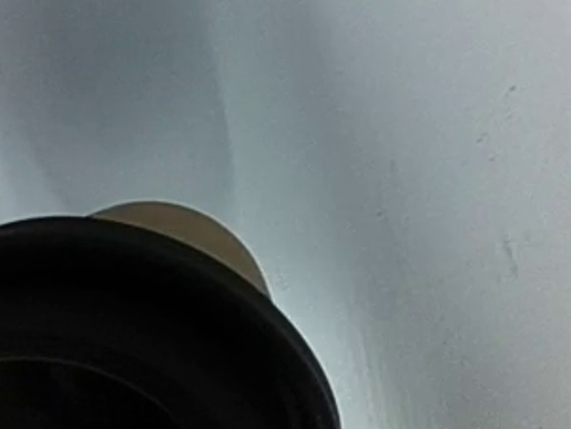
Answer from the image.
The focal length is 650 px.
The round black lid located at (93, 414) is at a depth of 0.091 m.
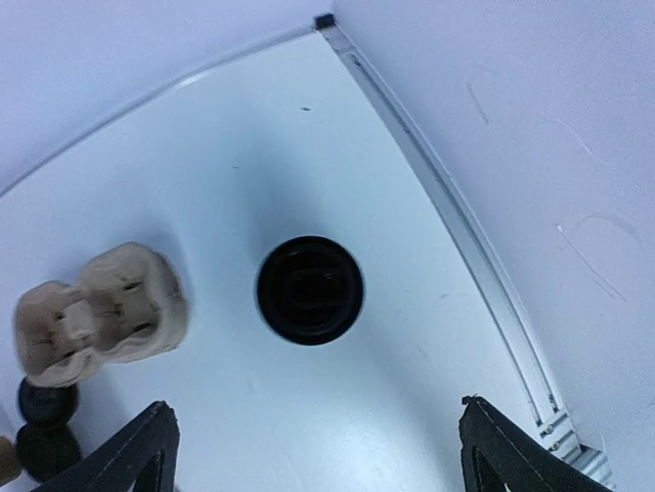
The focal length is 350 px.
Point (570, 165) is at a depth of 0.232 m.
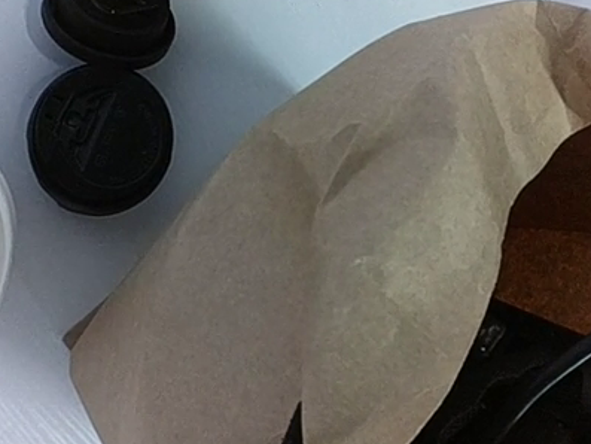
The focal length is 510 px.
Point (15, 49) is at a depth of 0.278 m.
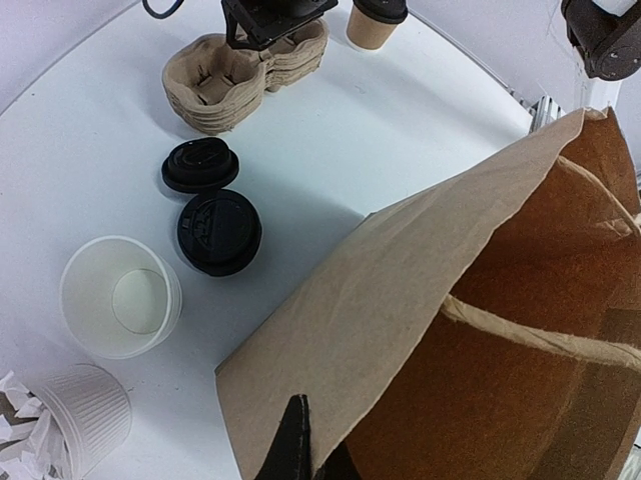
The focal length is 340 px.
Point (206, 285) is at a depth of 0.362 m.
